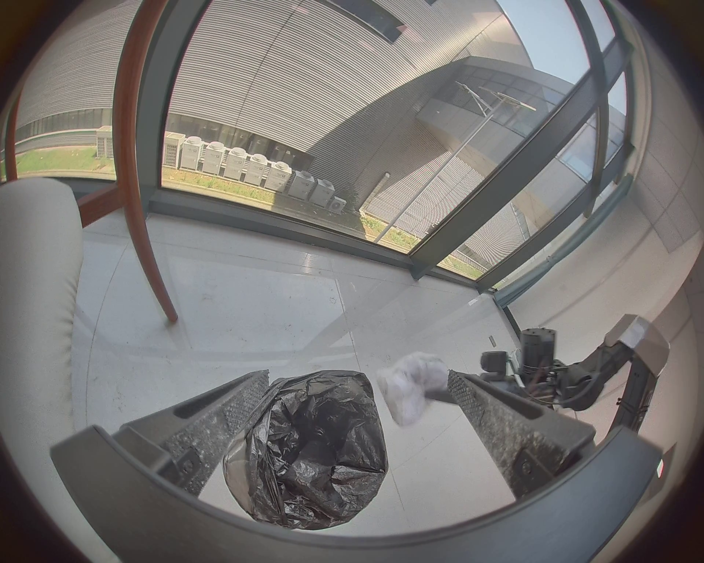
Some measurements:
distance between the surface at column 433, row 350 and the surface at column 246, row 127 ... 125.8 cm
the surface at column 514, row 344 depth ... 198.9 cm
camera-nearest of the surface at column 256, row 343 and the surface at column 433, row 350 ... The surface at column 256, row 343
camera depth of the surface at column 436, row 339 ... 100.6 cm
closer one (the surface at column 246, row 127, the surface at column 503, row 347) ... The surface at column 246, row 127
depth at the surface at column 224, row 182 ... 58.4 cm
